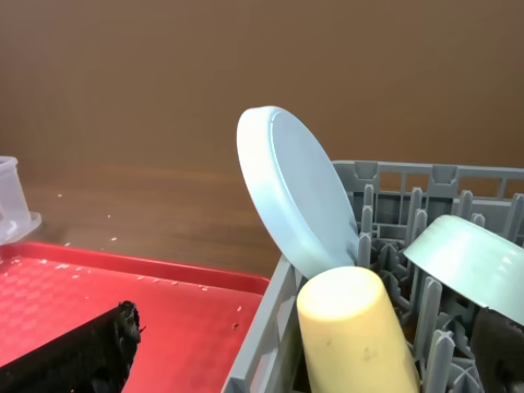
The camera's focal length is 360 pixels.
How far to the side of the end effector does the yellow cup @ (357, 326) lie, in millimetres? Just about 30 mm to the right.
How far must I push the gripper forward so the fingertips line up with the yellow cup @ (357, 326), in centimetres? 8.3 cm forward.
